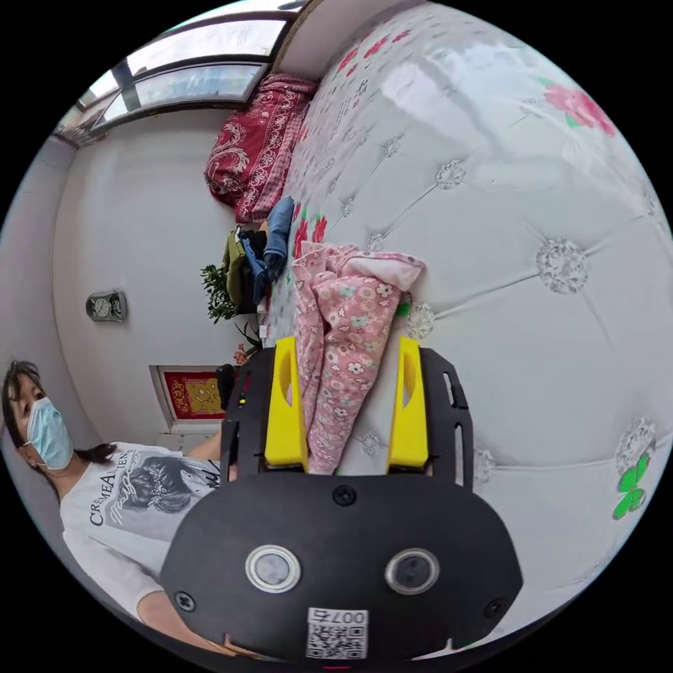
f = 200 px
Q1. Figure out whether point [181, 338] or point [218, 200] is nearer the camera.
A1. Point [218, 200] sits closer.

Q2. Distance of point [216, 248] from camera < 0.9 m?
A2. No.

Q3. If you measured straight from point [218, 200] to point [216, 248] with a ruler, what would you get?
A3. Estimated: 0.46 m.

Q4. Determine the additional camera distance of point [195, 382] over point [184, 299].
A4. Point [195, 382] is 0.55 m farther back.

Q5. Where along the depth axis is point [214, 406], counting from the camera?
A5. Maybe 2.29 m.

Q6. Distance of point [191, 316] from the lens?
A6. I'd estimate 1.62 m.

